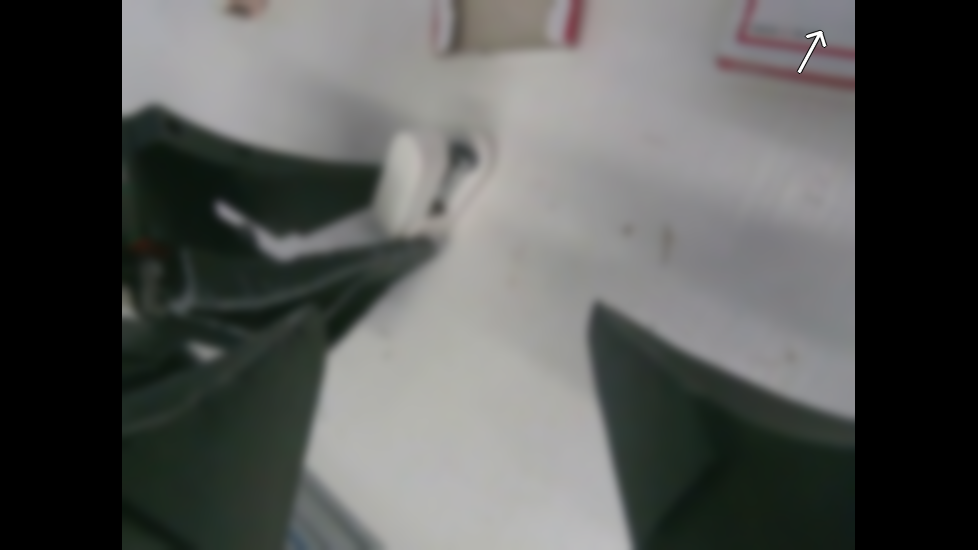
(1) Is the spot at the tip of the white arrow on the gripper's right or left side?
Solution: Going by the photo, right.
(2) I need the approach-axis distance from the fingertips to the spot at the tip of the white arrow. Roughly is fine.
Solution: That'd be 7 cm.
